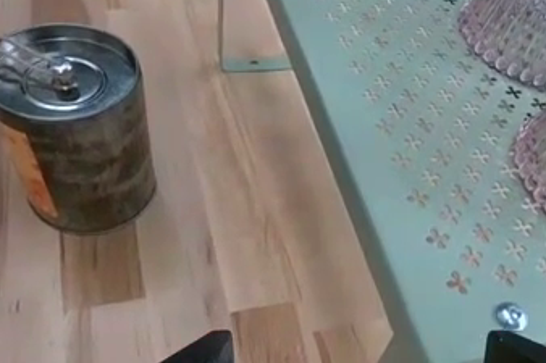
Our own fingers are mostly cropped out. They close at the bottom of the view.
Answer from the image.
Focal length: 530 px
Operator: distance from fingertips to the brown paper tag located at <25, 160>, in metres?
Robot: Estimated at 0.234 m.
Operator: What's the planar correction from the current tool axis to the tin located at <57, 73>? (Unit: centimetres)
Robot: Move 14.2 cm left and 5.2 cm up.
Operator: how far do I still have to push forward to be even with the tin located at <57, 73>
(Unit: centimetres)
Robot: About 17.8 cm along the axis.
